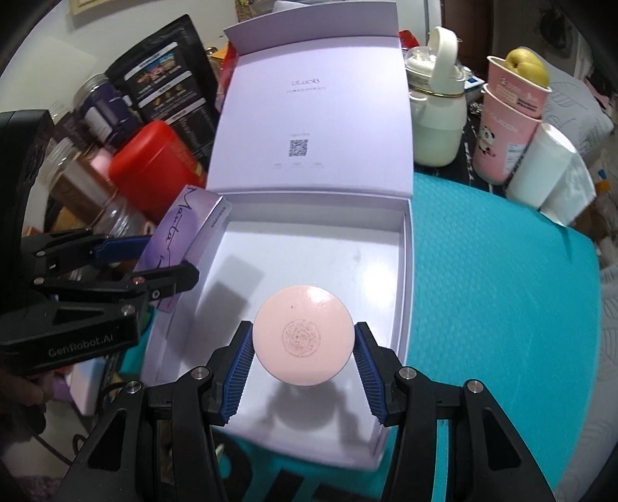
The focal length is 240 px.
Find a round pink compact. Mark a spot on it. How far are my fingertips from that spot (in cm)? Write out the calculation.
Where the fingertips would meet: at (306, 328), depth ~ 12.9 cm
Round pink compact: at (303, 328), depth ~ 10.3 cm
Ahead = object depth - fingertip depth = 10.3 - 12.9 = -2.6 cm
Right of the fingertips ~ -0.1 cm
Down from the fingertips ~ -0.8 cm
Distance = sqrt(ahead**2 + right**2 + down**2) = sqrt((-2.6)**2 + (-0.1)**2 + (-0.8)**2) = 2.7 cm
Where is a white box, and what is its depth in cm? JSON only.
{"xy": [325, 216], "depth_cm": 25.1}
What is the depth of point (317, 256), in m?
0.251
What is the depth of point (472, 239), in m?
0.214
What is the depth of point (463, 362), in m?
0.172
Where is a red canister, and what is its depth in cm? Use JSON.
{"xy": [155, 164], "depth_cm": 21.1}
